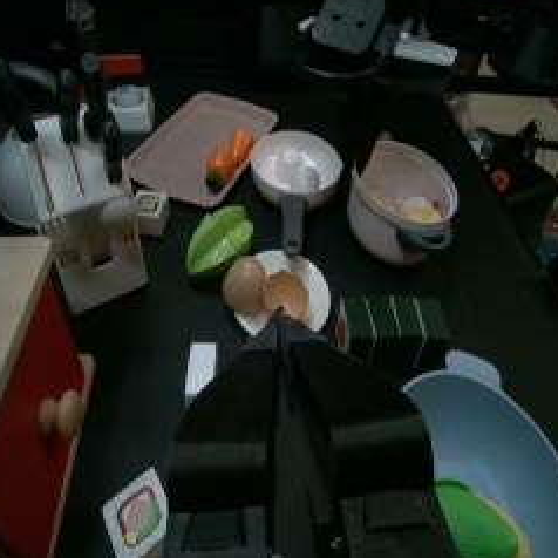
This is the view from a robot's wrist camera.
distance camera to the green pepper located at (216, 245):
37.5 centimetres
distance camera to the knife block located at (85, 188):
29.3 centimetres
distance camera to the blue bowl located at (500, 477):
27.6 centimetres
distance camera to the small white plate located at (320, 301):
36.8 centimetres
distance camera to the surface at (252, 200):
47.2 centimetres
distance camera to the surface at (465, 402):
28.4 centimetres
